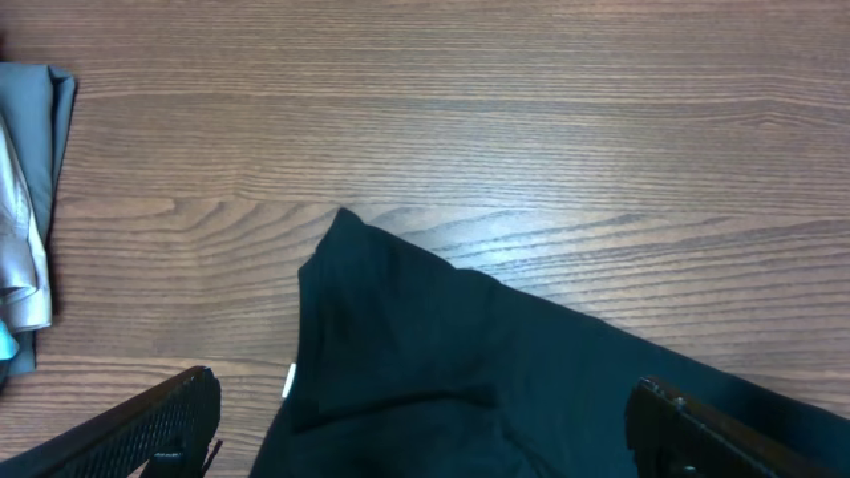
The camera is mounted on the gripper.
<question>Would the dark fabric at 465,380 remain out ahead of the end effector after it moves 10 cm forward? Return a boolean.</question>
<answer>true</answer>
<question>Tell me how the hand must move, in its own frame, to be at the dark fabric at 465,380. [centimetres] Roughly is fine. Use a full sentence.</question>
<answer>Using the gripper's own axes, the move from the fingertips to the dark fabric at 465,380 is 3 cm to the right, 17 cm down and 17 cm forward.</answer>
